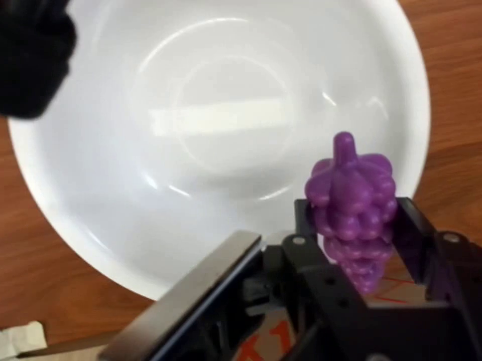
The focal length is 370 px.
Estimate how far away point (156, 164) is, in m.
0.239
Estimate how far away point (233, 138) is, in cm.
24.9
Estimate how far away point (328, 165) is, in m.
0.176
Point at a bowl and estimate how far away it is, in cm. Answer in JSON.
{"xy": [417, 100], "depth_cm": 19.0}
